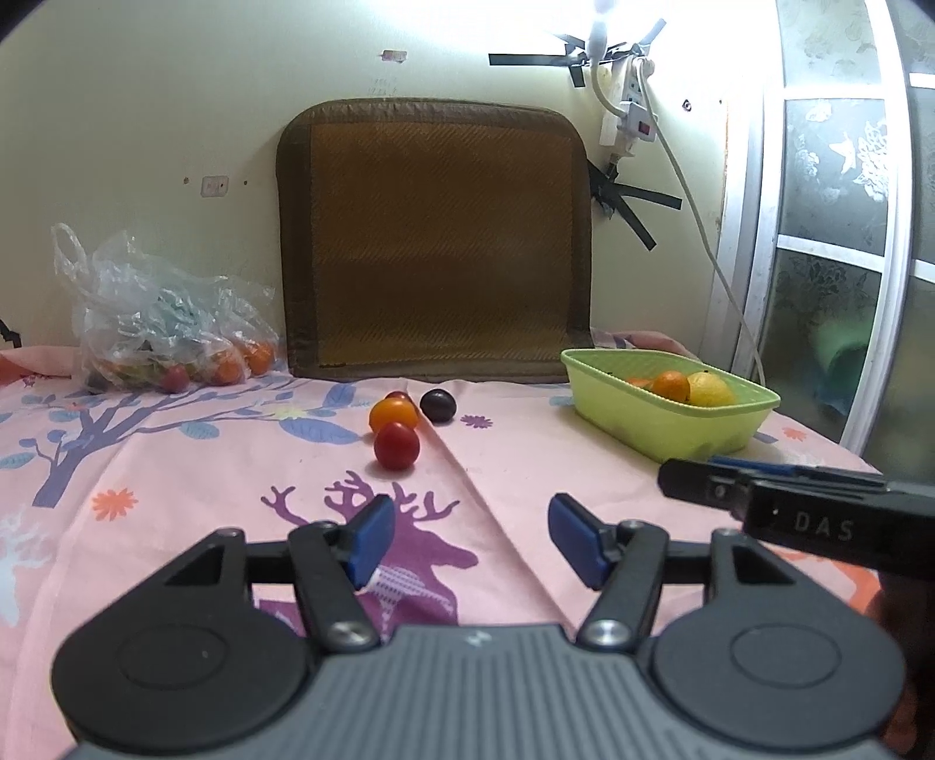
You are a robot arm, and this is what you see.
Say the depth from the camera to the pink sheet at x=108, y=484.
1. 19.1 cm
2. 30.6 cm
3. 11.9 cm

1

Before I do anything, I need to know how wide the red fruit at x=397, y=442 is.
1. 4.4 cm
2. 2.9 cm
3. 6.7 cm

2

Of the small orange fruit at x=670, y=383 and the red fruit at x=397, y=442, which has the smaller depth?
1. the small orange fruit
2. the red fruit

2

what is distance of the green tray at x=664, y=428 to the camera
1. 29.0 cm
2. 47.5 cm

1

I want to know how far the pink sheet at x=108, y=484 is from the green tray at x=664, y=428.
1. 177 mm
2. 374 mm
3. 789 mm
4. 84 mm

2

